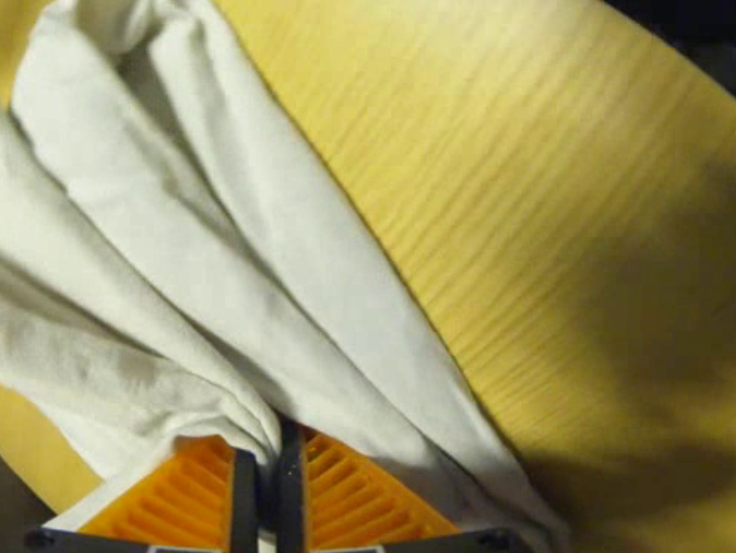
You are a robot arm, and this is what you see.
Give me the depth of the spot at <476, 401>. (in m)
It's 0.139 m away.
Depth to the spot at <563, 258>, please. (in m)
Close to 0.114 m.
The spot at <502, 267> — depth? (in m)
The camera is 0.120 m from the spot at <502, 267>.
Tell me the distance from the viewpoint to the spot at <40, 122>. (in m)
Close to 0.110 m.
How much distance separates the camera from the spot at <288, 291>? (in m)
Estimated at 0.131 m.
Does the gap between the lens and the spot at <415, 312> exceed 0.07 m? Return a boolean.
true
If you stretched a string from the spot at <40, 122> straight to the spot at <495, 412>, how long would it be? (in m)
Roughly 0.172 m in a straight line.
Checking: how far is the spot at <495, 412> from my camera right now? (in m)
0.138 m.
